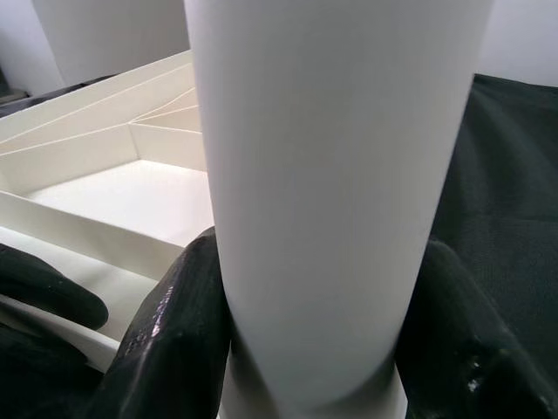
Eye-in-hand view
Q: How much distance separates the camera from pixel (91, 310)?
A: 14.7cm.
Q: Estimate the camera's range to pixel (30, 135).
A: 28.7cm.
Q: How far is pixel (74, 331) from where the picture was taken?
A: 13.2cm.
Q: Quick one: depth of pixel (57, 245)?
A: 21.4cm.
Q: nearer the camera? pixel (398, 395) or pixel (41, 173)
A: Pixel (398, 395).
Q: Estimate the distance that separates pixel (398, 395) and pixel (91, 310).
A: 12.9cm.
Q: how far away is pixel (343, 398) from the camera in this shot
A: 6.2cm.
